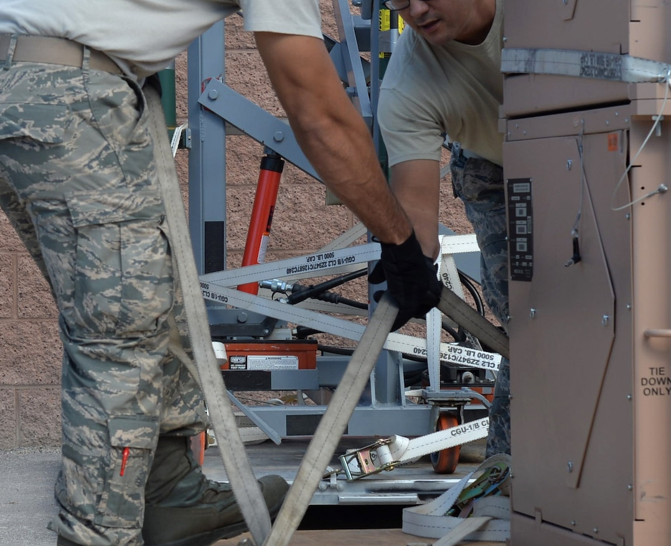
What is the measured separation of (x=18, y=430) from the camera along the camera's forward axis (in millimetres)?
13135

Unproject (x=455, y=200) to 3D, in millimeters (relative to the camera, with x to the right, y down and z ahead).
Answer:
(571, -345, 13486)

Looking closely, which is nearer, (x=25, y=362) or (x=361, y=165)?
(x=361, y=165)

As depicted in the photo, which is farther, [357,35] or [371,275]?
[357,35]

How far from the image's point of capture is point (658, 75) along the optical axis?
579cm

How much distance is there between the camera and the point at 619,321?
6024 millimetres

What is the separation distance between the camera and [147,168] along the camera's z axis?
20.6ft

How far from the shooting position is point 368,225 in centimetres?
646

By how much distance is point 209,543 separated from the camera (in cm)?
719

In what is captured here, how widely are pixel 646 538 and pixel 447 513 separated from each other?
6.66 ft

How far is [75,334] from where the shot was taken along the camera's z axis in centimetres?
619

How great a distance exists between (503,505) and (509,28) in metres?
1.33

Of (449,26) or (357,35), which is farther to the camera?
(357,35)

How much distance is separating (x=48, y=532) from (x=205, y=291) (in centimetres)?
153

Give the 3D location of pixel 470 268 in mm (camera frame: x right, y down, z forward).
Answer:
(576, -17, 12095)

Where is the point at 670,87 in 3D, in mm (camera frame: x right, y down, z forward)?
(686, -379, 5780)

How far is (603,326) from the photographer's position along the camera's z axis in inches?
242

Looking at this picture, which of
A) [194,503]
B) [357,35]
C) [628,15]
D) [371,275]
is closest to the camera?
[628,15]

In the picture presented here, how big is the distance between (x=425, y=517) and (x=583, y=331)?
141 centimetres

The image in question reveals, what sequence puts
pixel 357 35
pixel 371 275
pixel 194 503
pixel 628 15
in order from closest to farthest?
pixel 628 15 → pixel 194 503 → pixel 371 275 → pixel 357 35

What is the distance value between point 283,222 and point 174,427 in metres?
6.29

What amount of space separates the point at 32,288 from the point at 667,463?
7491mm

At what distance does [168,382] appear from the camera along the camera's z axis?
6859 mm
